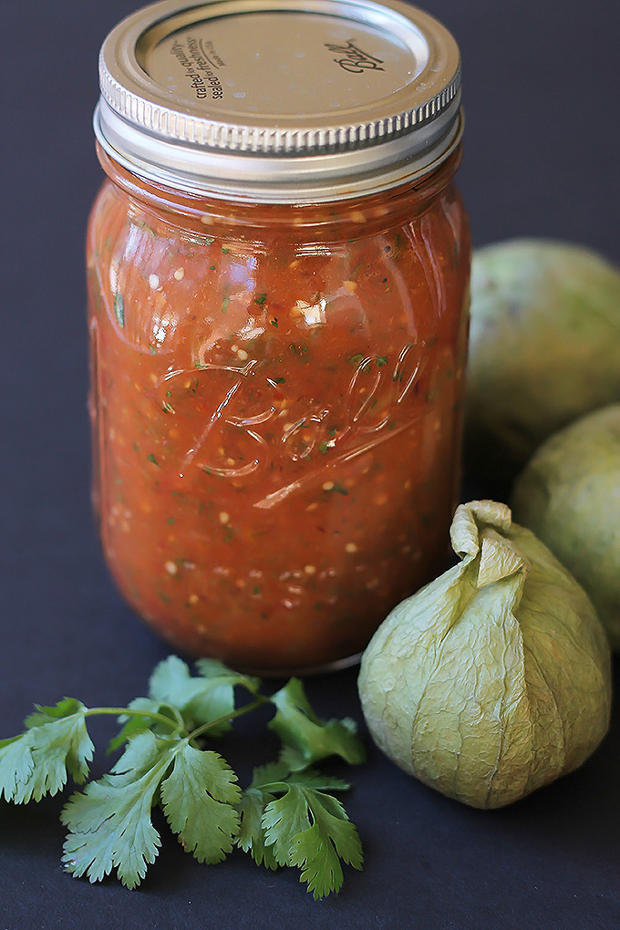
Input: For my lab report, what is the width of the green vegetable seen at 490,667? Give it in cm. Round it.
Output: roughly 5 centimetres
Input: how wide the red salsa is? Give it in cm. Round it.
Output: Something like 8 centimetres.
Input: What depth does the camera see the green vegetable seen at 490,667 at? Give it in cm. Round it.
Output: The green vegetable seen at 490,667 sits about 35 centimetres away.
